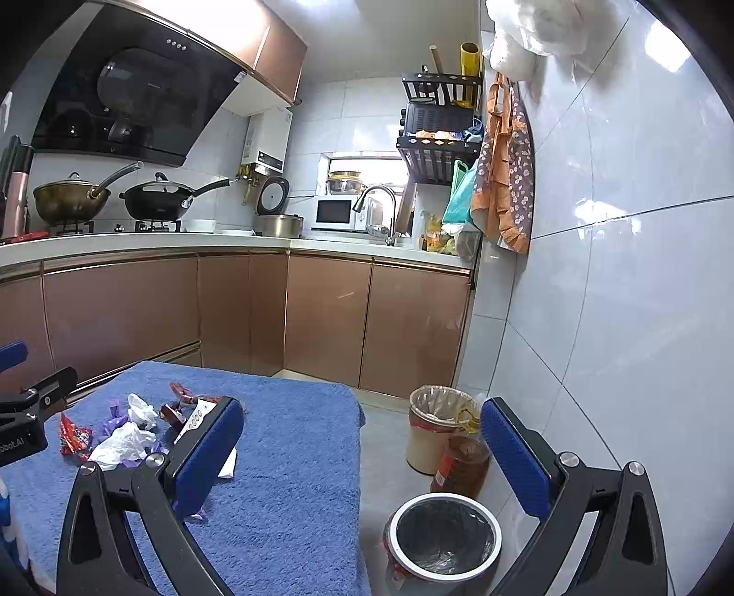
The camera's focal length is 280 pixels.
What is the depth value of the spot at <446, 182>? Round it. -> 154 cm
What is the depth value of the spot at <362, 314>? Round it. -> 134 cm
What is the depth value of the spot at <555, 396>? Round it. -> 44 cm
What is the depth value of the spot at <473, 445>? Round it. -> 80 cm
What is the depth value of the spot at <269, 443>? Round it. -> 42 cm
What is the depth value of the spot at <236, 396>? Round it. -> 54 cm
